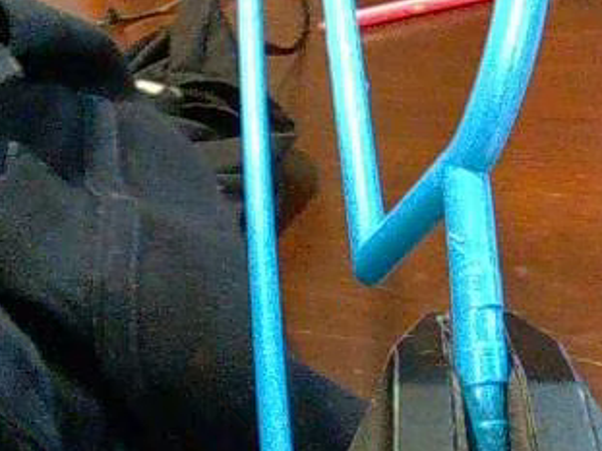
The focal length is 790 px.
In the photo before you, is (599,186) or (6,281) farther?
(599,186)

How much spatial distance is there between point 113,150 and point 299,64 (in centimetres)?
19.2

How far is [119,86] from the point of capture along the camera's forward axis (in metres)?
0.282

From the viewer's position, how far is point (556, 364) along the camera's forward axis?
0.283 feet

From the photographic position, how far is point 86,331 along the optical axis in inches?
7.63

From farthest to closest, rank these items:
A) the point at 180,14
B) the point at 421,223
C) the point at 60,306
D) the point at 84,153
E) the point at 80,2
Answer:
1. the point at 80,2
2. the point at 180,14
3. the point at 84,153
4. the point at 60,306
5. the point at 421,223

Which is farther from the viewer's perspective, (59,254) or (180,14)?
(180,14)

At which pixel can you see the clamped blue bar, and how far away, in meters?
(477, 341), 0.091 meters

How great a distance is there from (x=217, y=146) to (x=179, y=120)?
24 mm

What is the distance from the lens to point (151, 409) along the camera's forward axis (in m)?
0.201

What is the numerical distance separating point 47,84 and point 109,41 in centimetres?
3.4

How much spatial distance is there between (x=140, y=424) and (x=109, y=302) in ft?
0.110

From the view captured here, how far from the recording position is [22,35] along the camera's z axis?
0.235 metres

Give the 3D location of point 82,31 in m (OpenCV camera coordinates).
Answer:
(-0.069, -0.062, 0.261)

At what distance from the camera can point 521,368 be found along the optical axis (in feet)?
0.281

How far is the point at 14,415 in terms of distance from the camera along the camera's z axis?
0.159m

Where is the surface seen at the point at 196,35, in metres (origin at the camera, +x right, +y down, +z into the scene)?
(-0.052, -0.096, 0.407)

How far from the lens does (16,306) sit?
19.4 cm
